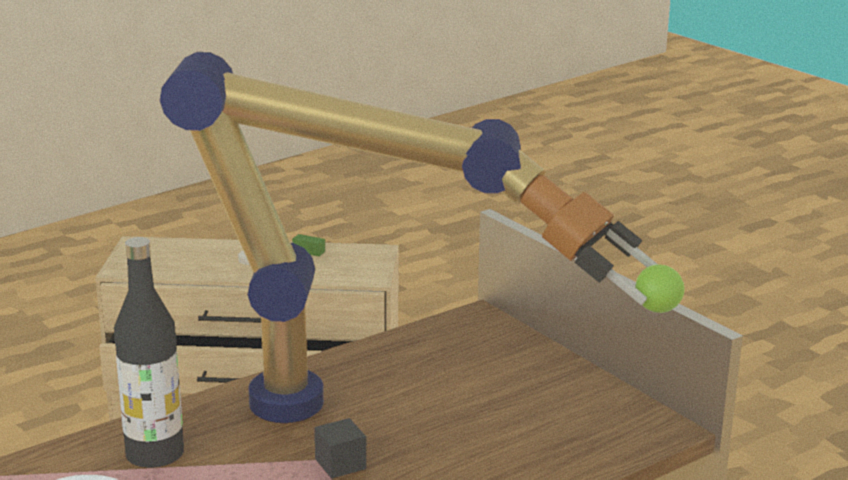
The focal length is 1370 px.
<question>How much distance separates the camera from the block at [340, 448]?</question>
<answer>about 1.73 meters</answer>
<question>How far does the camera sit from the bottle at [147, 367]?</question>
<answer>about 1.70 meters</answer>
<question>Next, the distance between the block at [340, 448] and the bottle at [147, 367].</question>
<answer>about 0.26 meters</answer>
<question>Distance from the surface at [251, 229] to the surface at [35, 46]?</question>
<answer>about 2.76 meters</answer>
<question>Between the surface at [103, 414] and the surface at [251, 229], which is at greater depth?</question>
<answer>the surface at [103, 414]</answer>
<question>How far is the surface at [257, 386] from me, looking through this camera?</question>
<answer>about 1.88 meters</answer>
